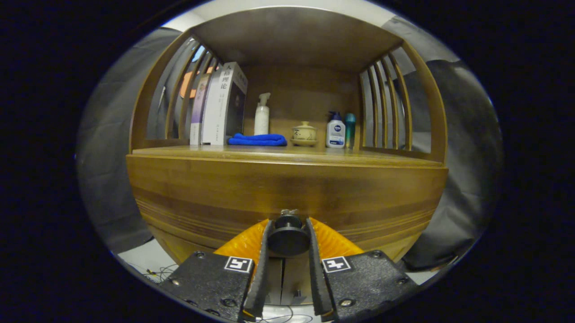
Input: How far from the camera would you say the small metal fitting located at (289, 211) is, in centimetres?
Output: 14.4 centimetres.
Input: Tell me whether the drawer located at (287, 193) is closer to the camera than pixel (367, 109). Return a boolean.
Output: True
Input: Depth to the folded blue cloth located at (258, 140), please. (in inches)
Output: 13.7 inches.
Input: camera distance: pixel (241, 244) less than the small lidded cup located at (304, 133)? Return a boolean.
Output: True
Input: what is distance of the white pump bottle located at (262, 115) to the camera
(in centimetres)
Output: 42.6 centimetres.
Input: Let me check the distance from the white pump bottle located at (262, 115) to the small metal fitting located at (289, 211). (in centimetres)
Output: 37.9 centimetres.
